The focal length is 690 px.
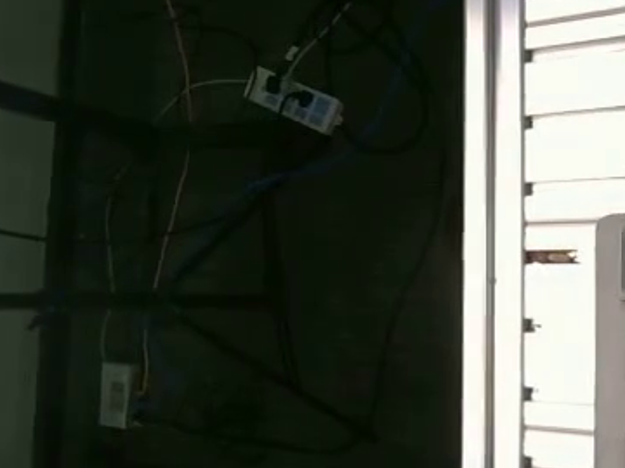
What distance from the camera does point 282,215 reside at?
4.155 ft

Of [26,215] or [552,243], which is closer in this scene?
[552,243]

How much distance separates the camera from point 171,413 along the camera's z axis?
132.8 cm

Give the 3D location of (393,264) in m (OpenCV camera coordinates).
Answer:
(0.139, 0.053, 1.171)

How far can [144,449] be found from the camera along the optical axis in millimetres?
1353

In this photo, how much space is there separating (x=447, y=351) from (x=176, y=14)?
0.845 metres

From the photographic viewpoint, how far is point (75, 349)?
4.699 ft

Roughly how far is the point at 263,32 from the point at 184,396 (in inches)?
27.79

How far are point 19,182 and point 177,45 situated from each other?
0.471 metres

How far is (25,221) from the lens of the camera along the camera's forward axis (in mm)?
1548

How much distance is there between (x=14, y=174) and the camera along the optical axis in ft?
4.971

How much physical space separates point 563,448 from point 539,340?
5.6 cm

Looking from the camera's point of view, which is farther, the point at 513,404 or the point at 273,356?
the point at 273,356

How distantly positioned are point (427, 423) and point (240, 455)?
1.193ft

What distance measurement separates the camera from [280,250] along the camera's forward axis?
1262mm

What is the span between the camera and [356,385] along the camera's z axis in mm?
1176

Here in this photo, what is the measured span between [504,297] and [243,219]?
97.1 centimetres

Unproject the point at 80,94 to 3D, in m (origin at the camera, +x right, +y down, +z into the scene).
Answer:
(-0.486, -0.293, 1.495)

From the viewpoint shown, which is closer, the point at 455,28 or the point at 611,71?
the point at 611,71

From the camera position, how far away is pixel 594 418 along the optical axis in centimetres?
32.8

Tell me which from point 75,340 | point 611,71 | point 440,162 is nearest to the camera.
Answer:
point 611,71

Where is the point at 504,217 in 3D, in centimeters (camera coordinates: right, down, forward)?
(10.2, -0.9, 36.1)

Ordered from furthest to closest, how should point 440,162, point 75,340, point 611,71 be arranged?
point 75,340
point 440,162
point 611,71
